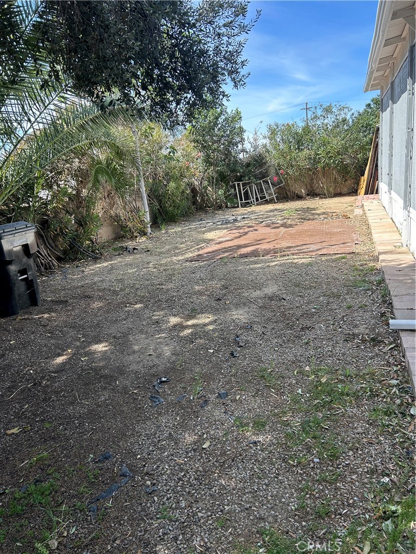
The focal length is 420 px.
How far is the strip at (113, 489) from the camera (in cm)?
200.3
